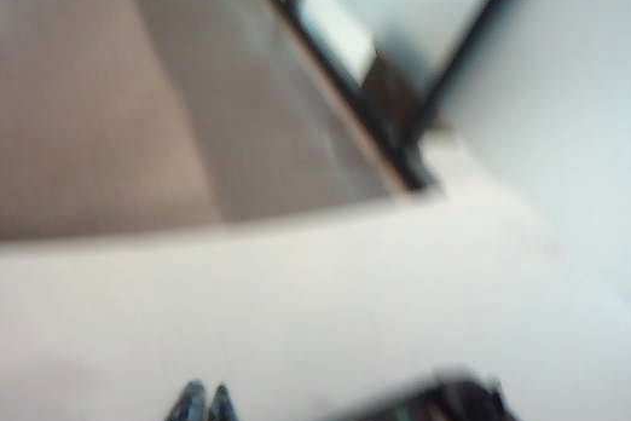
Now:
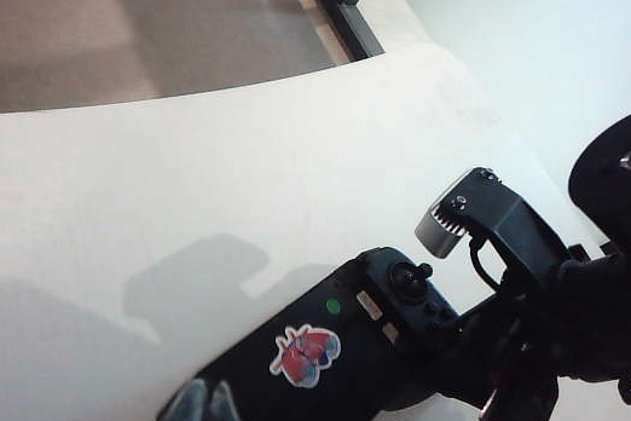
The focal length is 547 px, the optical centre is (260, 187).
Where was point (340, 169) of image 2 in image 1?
[407, 294]
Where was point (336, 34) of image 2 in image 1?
[398, 177]
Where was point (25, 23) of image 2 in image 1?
[118, 173]
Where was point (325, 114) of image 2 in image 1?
[391, 242]
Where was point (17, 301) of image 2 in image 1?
[116, 398]
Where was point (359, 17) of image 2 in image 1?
[421, 161]
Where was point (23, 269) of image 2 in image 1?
[123, 369]
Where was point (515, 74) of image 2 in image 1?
[586, 215]
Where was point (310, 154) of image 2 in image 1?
[377, 278]
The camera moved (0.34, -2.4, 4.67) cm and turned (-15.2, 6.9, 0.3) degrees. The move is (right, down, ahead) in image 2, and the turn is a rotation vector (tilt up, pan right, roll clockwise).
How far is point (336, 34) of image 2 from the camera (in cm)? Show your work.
Same point in image 1: (398, 177)
Lens distortion: small
Corrected for the turn = (398, 177) rotated by (15.2, -6.9, -0.3) degrees = (333, 29)
Disparity in y = 29 - 34 = -5 px, too small to triangulate
Depth: about 168.5 cm
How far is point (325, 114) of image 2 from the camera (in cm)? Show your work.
Same point in image 1: (391, 242)
Lens distortion: small
Corrected for the turn = (391, 242) rotated by (15.2, -6.9, -0.3) degrees = (323, 96)
Disparity in y = 96 - 114 = -18 px
Pixels from centre = 96 - 187 = -91 px
Depth = (focal length * move down - pixels from centre * move ahead) / disparity = (547 * (-2.4) - (-91) * 4.67) / (-18) = (-1312.8 - (-424.97)) / (-18) = -887.83 / (-18) = 49.3 cm
